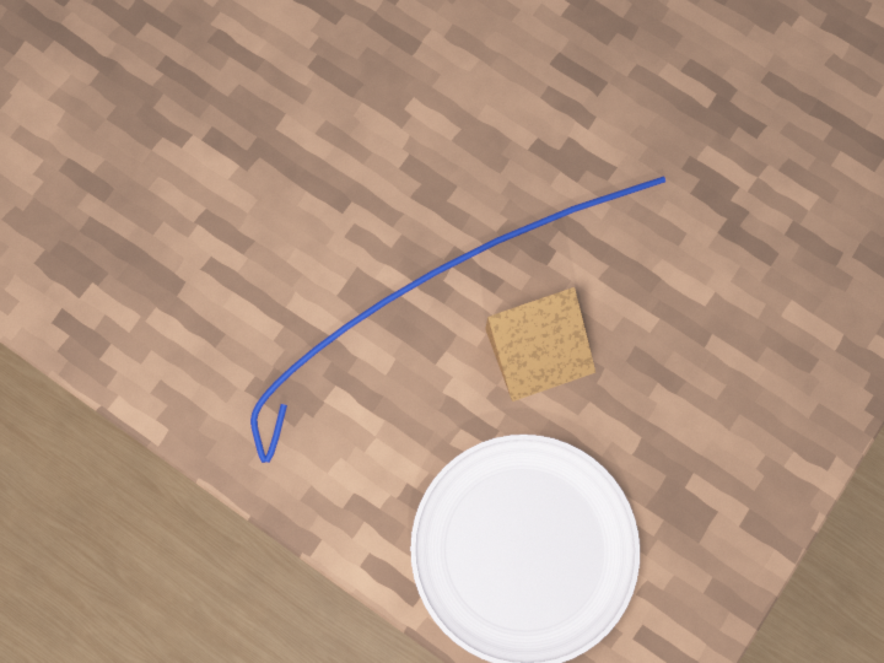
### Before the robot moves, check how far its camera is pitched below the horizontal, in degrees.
77°

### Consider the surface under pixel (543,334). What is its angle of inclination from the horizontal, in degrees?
35°

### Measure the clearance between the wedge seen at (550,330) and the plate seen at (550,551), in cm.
2.7 centimeters

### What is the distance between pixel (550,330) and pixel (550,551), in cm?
14.7 centimeters

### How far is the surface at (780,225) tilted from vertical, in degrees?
90°

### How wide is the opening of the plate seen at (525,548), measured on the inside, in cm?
14.4 centimeters

